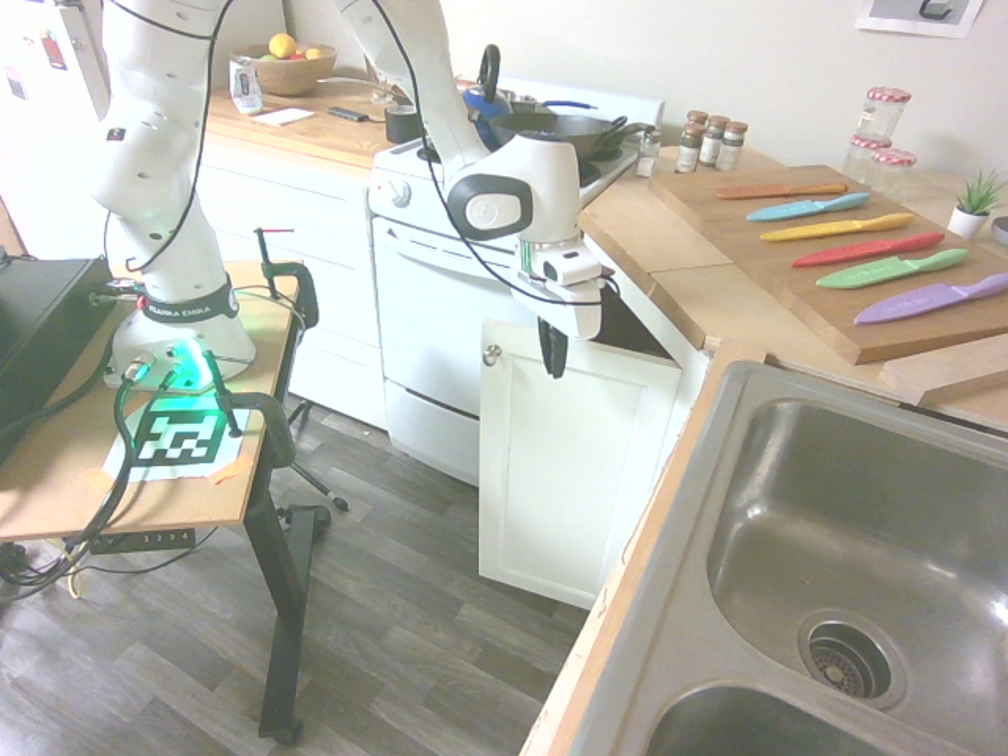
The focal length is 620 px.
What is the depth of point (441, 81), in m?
0.78
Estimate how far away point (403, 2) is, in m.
0.65
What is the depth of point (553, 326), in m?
0.89
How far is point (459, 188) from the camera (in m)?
0.77
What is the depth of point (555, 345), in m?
0.91
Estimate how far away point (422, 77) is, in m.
0.75
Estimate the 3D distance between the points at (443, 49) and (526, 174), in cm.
16.9
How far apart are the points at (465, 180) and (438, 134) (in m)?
0.12
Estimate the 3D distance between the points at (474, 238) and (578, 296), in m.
0.15
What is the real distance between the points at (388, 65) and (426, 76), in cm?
6.2
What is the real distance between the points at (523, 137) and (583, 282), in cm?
19.5
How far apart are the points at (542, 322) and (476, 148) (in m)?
0.26
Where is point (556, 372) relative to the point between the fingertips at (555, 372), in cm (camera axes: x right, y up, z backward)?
0.1, 0.0, 1.1
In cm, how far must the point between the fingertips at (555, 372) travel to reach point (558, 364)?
2.3
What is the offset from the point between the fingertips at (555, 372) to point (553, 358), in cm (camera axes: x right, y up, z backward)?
-0.5, 2.1, 3.2
